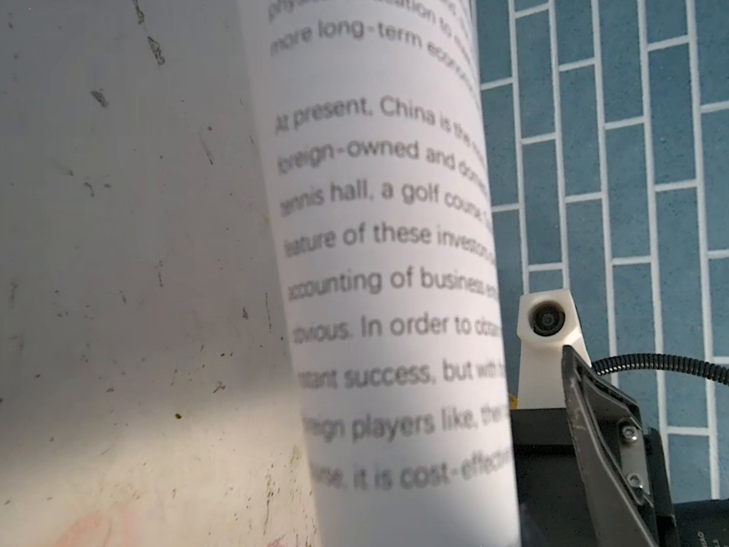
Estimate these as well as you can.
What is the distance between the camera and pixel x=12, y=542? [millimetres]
Approximately 129 mm.
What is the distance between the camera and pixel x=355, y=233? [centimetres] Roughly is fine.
The camera is 6 cm from pixel x=355, y=233.
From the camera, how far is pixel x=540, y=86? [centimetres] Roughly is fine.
Around 43 cm.
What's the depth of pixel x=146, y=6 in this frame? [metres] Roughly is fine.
The depth is 0.17 m.
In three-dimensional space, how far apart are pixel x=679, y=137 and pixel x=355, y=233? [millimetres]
The distance is about 446 mm.
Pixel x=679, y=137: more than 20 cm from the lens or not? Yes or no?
Yes
